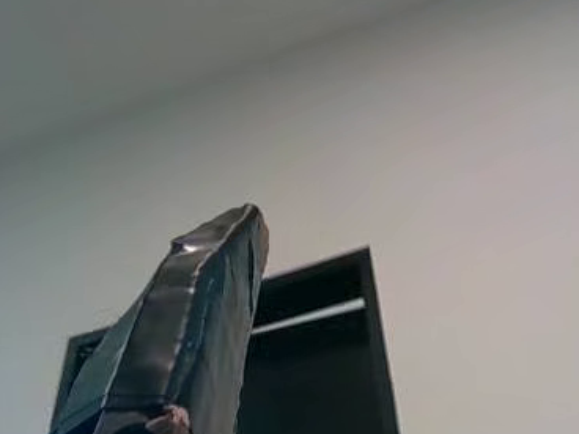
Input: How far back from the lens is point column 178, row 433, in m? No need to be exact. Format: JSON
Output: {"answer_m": 0.07}
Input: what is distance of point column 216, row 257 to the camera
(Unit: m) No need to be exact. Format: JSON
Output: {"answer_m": 0.09}
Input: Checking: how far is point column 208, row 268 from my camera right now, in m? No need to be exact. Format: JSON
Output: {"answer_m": 0.09}
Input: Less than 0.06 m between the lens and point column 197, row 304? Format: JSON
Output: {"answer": false}
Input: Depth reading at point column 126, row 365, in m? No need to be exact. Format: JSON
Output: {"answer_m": 0.07}
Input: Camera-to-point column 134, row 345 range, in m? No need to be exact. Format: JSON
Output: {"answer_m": 0.08}
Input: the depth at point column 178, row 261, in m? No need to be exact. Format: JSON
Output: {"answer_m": 0.09}
